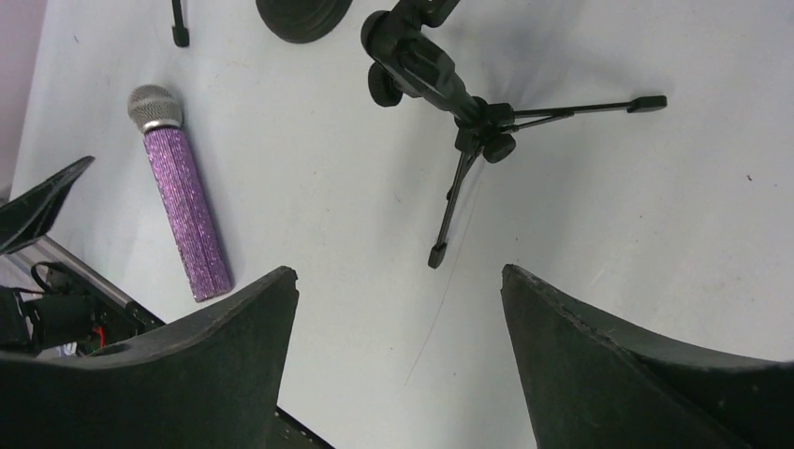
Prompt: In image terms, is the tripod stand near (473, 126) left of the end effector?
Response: No.

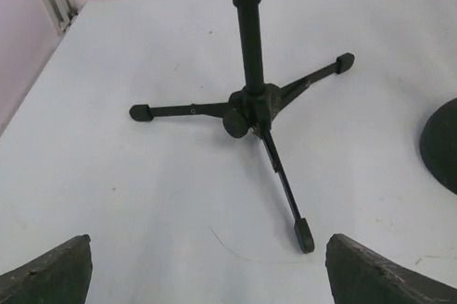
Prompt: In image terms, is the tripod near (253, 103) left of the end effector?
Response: No.

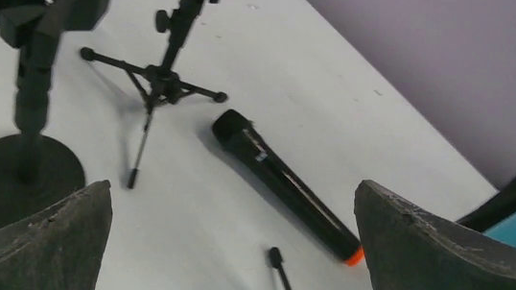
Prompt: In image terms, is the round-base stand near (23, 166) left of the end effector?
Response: Yes.

